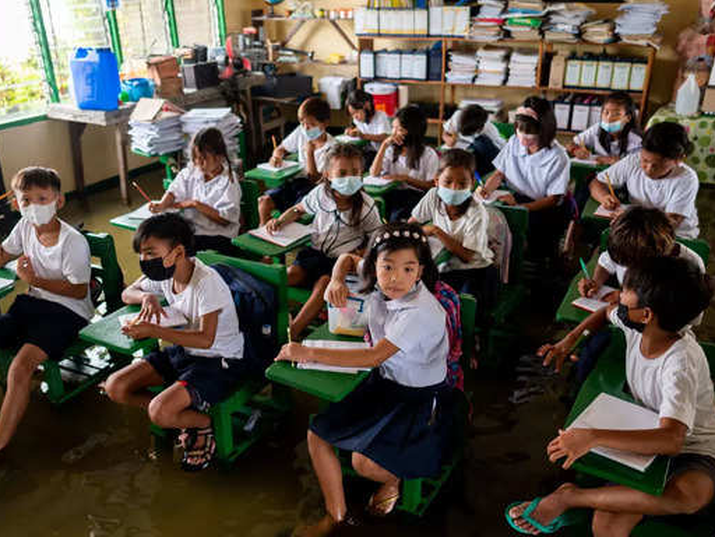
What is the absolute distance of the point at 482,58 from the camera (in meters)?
6.53

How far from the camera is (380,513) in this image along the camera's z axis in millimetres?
2372

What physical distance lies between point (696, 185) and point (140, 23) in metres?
5.13

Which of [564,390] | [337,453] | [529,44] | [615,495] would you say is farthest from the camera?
[529,44]

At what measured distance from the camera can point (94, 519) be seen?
238 centimetres

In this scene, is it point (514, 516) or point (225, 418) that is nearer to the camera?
point (514, 516)

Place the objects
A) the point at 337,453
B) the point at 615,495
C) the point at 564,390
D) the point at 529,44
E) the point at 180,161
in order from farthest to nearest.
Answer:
the point at 529,44 > the point at 180,161 > the point at 564,390 > the point at 337,453 > the point at 615,495

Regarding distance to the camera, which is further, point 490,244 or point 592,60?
point 592,60

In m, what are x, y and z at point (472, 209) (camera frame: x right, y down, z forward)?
(0.53, -0.27, 3.15)

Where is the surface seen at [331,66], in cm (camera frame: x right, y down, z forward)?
(-30, -228, 768)

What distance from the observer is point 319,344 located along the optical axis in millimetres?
2254

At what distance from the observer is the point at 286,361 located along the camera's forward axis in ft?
7.34

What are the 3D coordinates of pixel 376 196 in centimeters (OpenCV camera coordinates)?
(11, -41, 391)

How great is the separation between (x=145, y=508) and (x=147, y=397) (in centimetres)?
43

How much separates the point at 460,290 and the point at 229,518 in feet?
4.65

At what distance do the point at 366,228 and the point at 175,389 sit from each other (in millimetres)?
1327

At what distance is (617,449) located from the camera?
5.86ft

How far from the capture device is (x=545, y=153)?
3.95 metres

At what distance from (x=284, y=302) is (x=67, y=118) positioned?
3.66 m

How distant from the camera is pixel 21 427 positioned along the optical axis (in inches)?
113

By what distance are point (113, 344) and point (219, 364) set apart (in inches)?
15.6

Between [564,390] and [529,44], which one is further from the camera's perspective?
[529,44]

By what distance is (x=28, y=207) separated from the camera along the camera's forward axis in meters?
2.83
